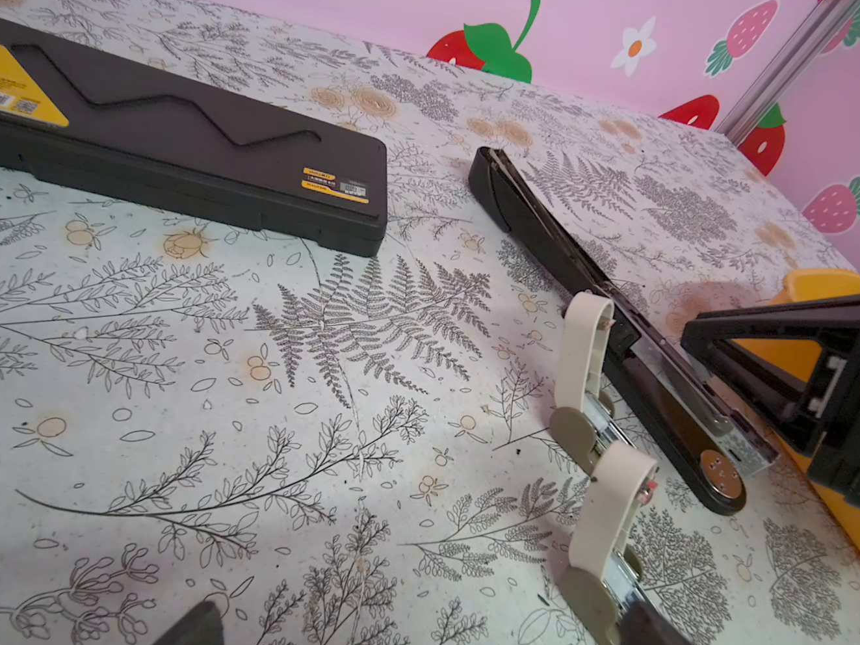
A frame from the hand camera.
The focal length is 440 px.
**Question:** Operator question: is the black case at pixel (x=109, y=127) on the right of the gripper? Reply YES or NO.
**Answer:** NO.

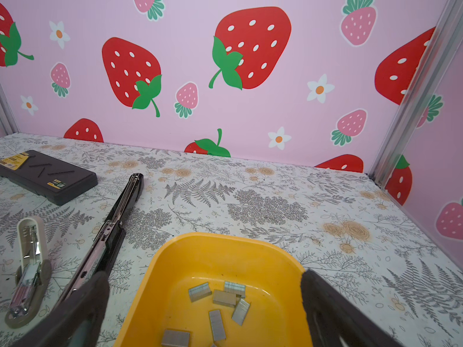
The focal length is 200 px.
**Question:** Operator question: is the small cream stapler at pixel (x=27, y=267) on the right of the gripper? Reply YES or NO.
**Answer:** NO.

